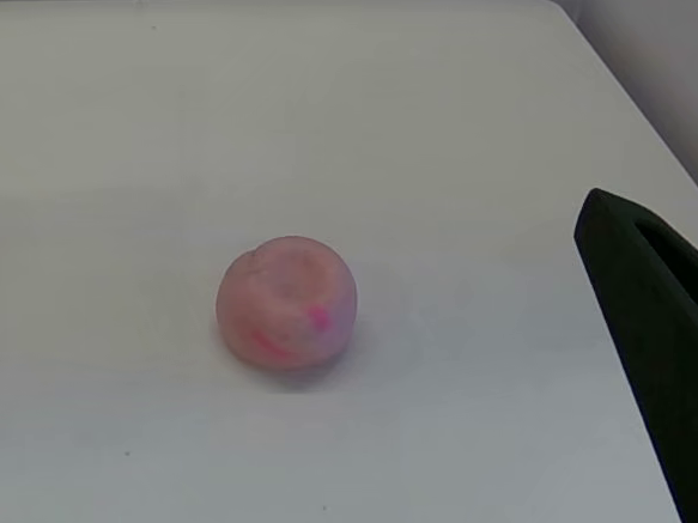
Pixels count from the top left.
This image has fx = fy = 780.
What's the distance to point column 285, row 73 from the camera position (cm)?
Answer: 59.2 centimeters
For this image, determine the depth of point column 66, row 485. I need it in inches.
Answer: 12.3 inches
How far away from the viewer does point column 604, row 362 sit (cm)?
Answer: 39.2 centimeters
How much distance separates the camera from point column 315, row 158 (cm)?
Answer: 50.9 centimeters
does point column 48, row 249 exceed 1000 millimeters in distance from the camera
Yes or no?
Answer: No
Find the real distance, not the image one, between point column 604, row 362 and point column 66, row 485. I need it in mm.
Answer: 253 millimeters
